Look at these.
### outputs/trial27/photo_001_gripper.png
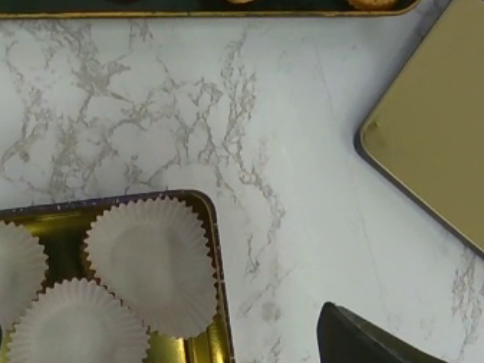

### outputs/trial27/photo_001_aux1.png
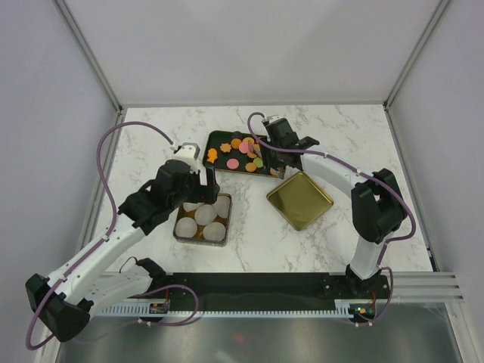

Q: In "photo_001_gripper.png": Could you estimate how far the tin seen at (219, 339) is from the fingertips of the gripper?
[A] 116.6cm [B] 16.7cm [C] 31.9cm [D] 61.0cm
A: B
